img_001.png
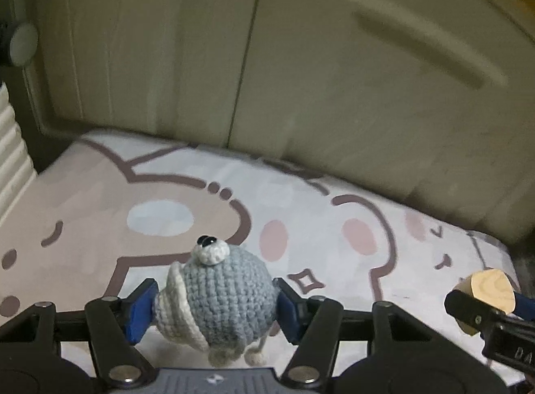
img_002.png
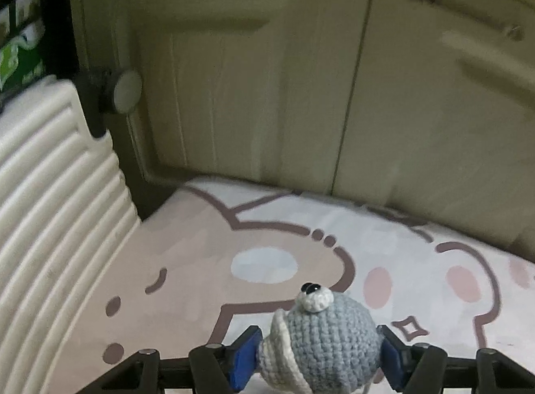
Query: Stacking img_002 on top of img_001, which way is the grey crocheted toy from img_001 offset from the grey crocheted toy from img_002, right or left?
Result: left
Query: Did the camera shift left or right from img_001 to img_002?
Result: left
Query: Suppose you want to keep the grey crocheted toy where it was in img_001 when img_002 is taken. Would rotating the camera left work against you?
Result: yes
